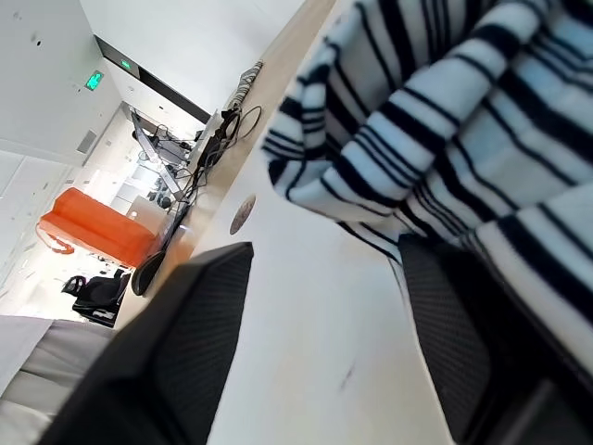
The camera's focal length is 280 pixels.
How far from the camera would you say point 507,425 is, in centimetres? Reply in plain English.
Roughly 4.9 centimeters.
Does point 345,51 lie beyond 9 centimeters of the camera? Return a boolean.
false
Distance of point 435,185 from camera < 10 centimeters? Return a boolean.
true
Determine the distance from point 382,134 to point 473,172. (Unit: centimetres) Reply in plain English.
It comes to 2.1 centimeters.
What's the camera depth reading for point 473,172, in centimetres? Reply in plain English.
Around 5.9 centimeters.
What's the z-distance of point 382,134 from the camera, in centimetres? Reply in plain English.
Maybe 6.1 centimeters.
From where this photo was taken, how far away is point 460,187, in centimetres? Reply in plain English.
Estimated at 6.3 centimeters.
